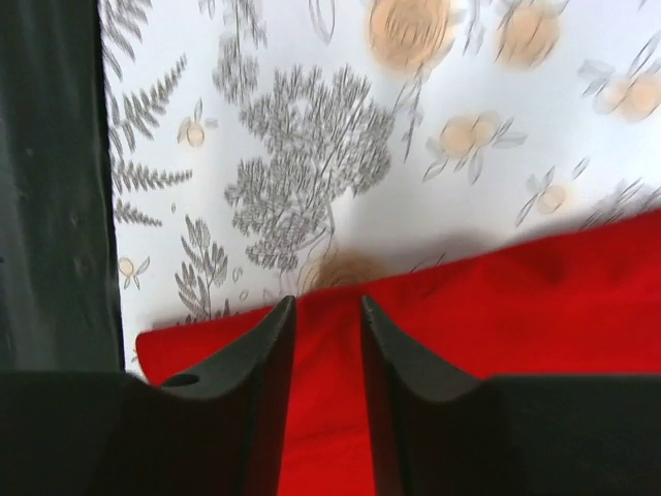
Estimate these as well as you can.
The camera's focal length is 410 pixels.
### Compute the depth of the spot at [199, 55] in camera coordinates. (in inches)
6.0

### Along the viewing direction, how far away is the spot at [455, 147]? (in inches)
5.9

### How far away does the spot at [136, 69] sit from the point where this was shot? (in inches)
6.2

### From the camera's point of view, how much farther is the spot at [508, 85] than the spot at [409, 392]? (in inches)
2.9

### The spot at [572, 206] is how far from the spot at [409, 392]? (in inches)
4.8

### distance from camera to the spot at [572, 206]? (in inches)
5.9

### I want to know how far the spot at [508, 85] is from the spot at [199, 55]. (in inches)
4.4

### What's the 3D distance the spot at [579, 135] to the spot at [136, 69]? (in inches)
6.6

